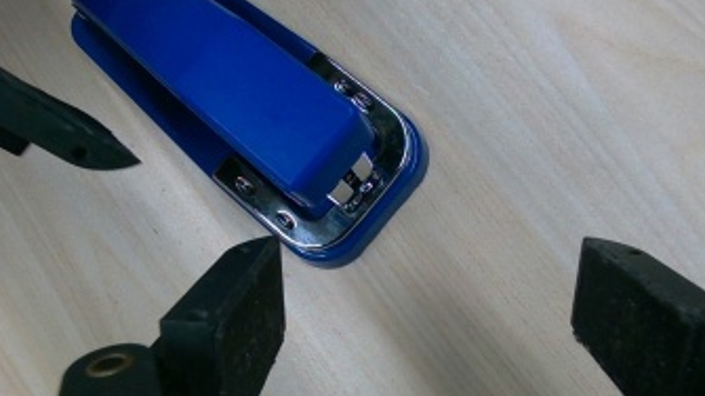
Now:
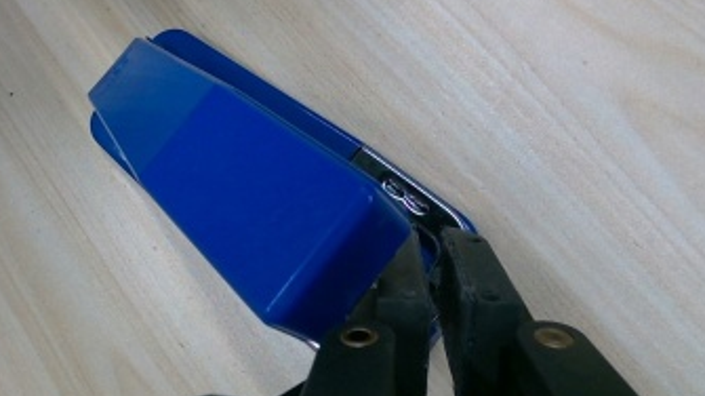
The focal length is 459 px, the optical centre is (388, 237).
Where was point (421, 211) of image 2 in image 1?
[368, 109]
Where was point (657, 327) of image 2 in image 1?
[573, 222]
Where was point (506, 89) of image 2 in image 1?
[455, 9]
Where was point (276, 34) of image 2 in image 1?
out of view
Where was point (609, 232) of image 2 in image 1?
[537, 139]
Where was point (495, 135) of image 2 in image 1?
[443, 51]
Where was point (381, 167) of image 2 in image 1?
[337, 72]
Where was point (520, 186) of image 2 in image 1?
[463, 97]
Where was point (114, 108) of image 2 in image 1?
[93, 2]
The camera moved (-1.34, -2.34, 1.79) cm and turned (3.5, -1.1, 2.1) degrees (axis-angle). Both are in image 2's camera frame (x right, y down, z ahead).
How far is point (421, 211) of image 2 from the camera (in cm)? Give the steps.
In image 1: (368, 109)
Lens distortion: small
Without the rotation = (368, 109) rotated by (-3.5, 1.1, -2.1) degrees = (373, 139)
Parallax in y = 139 - 211 = -72 px
Pixels from centre = 139 - 237 = -98 px
Depth = (focal length * move down - pixels from centre * move ahead) / parallax = (459 * (-2.34) - (-98) * 1.79) / (-72) = (-1074.06 - (-175.42)) / (-72) = -898.64 / (-72) = 12.5 cm
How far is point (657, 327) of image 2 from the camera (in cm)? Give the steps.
In image 1: (573, 222)
Lens distortion: small
Without the rotation = (573, 222) rotated by (-3.5, 1.1, -2.1) degrees = (583, 243)
Parallax in y = 243 - 327 = -84 px
Pixels from centre = 243 - 237 = 6 px
Depth = (focal length * move down - pixels from centre * move ahead) / parallax = (459 * (-2.34) - 6 * 1.79) / (-84) = (-1074.06 - 10.74) / (-84) = -1084.8 / (-84) = 12.9 cm
